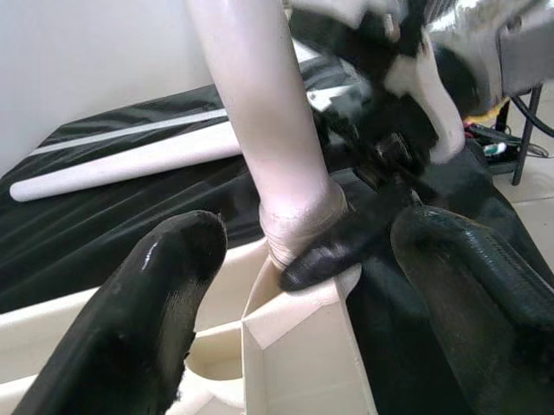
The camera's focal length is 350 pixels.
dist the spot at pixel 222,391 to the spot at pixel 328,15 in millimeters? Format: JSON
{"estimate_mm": 175}
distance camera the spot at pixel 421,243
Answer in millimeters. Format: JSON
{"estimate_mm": 84}
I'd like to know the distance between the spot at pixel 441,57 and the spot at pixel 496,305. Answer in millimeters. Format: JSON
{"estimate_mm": 153}
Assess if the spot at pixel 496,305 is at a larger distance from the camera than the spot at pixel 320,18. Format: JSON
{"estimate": false}
